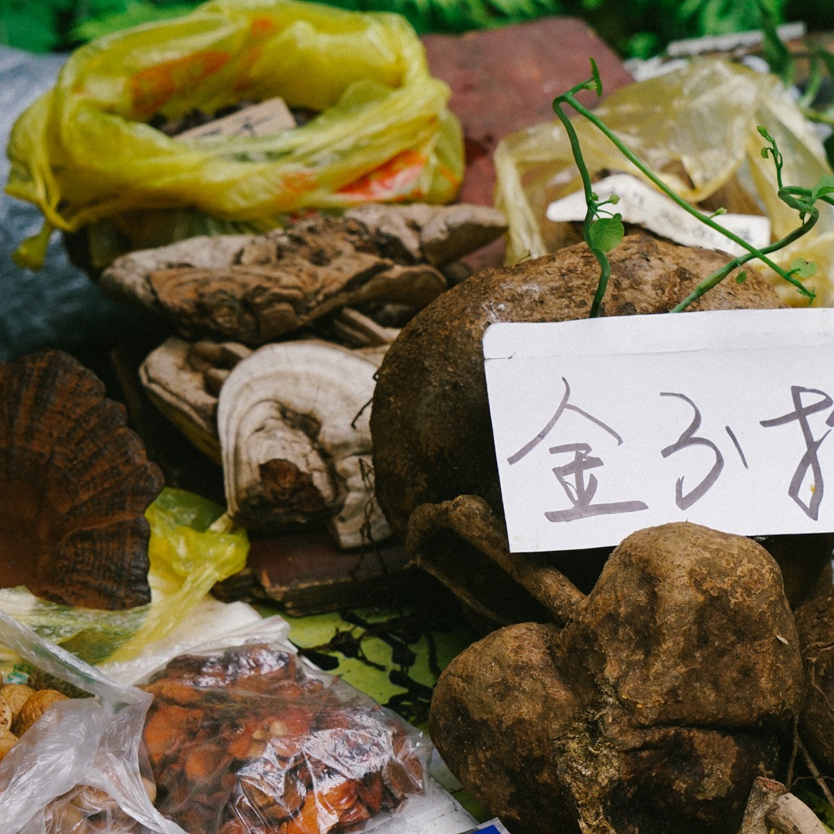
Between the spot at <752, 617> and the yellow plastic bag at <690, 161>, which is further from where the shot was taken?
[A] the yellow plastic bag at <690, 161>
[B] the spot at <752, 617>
A
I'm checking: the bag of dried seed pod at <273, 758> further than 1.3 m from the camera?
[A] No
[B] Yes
A
